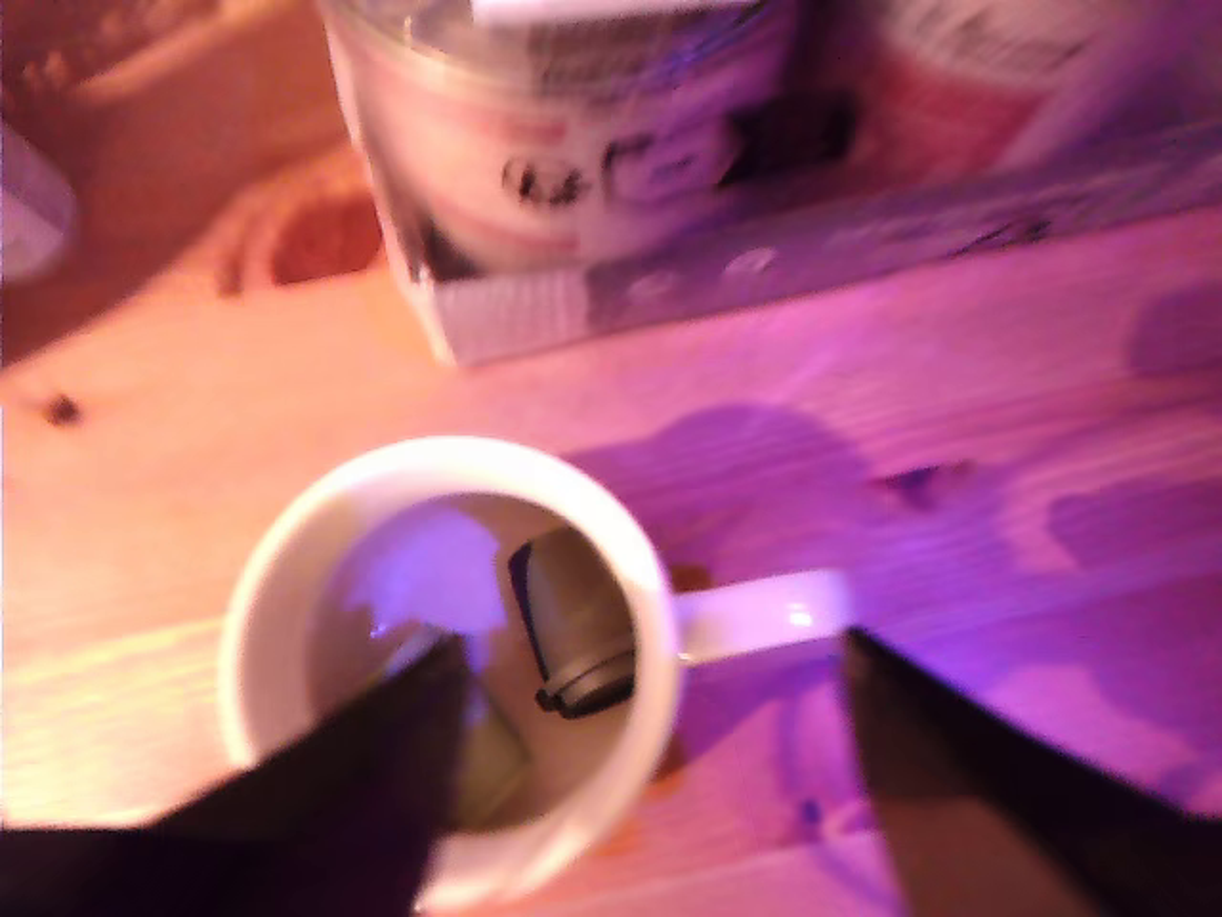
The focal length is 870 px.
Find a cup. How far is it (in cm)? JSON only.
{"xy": [396, 543], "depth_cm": 20.2}
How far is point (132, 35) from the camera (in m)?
0.280
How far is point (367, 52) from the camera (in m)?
0.154
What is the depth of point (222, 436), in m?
0.254
